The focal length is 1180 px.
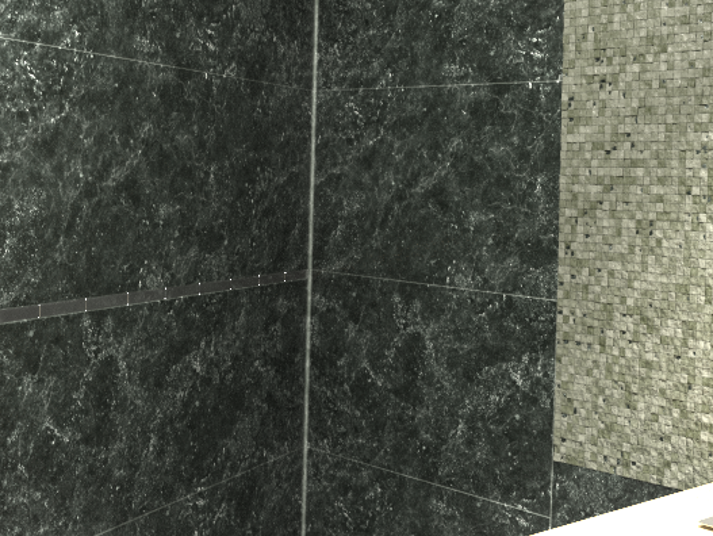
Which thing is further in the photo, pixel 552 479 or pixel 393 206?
pixel 393 206

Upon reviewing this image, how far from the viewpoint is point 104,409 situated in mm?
2901

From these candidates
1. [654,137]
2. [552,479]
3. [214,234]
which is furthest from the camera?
[214,234]

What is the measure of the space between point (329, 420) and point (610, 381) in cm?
114

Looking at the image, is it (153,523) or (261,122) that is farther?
(261,122)

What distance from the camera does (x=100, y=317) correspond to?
2.87 m

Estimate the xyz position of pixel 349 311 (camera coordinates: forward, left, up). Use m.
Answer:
(3.60, 0.02, -0.13)

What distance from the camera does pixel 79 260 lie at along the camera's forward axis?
2.79 meters

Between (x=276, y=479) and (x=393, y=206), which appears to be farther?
(x=276, y=479)

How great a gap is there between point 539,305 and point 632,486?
1.69 ft

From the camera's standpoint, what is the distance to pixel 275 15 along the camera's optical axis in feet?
11.4

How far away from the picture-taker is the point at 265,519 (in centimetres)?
360

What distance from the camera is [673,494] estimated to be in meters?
2.41

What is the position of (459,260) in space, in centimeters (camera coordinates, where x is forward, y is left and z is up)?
(321, -28, 2)

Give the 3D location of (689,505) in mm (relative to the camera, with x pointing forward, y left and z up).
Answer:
(2328, -665, -482)

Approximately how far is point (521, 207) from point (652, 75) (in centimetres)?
53

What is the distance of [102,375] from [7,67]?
2.44 ft

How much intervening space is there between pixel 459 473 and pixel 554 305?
0.59 meters

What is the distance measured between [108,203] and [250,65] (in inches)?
27.9

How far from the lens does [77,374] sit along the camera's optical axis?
2.81 meters

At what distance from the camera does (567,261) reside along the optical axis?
9.49ft

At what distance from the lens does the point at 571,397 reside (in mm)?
2894

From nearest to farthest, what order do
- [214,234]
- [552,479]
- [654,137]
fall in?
[654,137] < [552,479] < [214,234]
